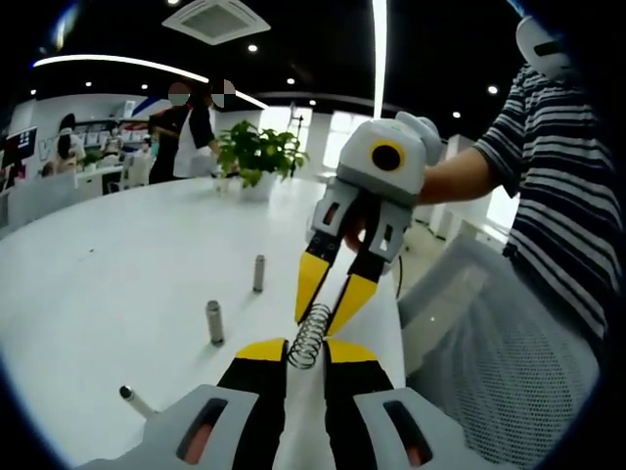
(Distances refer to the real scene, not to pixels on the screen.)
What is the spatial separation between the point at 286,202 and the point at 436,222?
4.308 meters

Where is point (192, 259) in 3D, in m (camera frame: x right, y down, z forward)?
(-0.214, 0.031, 0.335)

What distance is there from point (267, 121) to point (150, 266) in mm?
5623

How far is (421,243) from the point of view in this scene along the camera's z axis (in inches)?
135.37

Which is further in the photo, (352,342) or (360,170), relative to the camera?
(352,342)

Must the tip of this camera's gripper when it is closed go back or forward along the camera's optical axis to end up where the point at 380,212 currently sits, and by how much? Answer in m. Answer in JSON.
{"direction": "forward", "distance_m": 0.058}

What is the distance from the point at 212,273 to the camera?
313 mm

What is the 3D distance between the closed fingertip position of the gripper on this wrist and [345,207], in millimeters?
109

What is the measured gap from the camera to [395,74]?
2507mm

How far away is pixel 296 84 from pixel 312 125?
3.713ft

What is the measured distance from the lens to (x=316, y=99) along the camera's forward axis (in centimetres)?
427.2

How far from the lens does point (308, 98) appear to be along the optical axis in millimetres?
4231

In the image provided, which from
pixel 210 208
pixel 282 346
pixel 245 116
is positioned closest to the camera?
pixel 282 346

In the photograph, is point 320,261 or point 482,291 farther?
point 482,291

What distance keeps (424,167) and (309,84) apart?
4942mm

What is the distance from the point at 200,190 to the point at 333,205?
92.8 centimetres

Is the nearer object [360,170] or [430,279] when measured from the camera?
[360,170]

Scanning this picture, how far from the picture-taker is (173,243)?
0.376 meters

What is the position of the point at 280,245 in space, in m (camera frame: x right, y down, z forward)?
(-0.066, 0.006, 0.466)

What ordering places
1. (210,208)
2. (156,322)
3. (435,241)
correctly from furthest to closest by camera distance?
1. (435,241)
2. (210,208)
3. (156,322)

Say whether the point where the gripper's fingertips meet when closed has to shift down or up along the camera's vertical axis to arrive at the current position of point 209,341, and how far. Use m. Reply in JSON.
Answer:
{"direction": "down", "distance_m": 0.051}

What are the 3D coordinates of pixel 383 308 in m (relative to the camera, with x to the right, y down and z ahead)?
(0.119, 0.106, 0.306)

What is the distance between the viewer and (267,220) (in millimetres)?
613

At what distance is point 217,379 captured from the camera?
0.152 metres

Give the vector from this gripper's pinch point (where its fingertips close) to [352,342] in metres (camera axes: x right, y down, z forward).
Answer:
(0.050, 0.065, 0.118)

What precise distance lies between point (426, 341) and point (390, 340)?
7.9 cm

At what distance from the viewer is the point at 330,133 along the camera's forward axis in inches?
176.67
